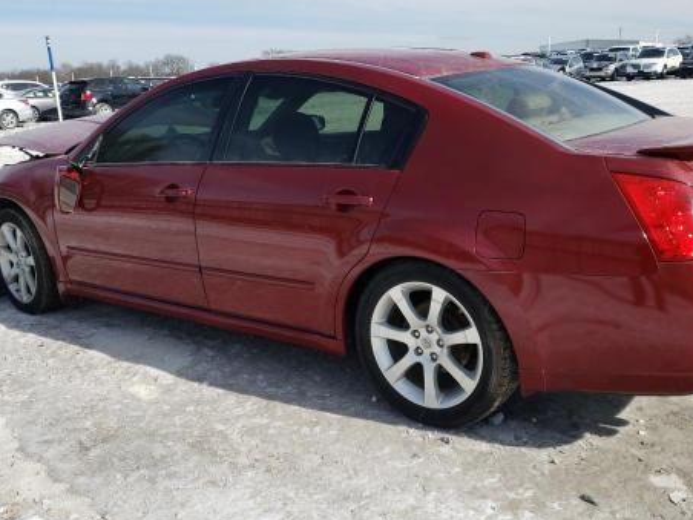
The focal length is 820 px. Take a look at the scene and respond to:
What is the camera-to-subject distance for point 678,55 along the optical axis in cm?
4465

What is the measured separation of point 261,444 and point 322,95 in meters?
1.57

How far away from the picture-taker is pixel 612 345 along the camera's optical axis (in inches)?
115

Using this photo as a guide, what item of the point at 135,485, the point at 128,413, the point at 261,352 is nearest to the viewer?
the point at 135,485

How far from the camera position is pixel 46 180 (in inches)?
193

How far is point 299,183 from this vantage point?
11.9 feet

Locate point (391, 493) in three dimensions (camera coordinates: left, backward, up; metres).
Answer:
(-0.16, -2.96, -0.84)

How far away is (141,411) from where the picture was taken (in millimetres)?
3742

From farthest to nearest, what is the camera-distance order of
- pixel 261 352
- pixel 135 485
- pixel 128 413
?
pixel 261 352 → pixel 128 413 → pixel 135 485

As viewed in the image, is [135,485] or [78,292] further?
[78,292]

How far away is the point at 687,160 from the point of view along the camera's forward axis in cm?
288

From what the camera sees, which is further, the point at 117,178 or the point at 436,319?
the point at 117,178

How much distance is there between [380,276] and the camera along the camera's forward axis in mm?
3396

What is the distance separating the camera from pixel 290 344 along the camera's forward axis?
418 cm

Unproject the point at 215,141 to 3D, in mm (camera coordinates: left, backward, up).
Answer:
(649, -4048, 585)

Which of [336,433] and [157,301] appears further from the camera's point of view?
[157,301]

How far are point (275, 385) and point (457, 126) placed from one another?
5.09ft

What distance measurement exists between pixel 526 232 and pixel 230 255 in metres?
1.52

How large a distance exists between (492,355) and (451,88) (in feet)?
3.72

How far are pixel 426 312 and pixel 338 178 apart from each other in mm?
684

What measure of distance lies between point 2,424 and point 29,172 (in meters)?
1.93

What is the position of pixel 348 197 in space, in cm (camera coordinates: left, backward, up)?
(-1, -343, 26)

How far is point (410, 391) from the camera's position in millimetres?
3473
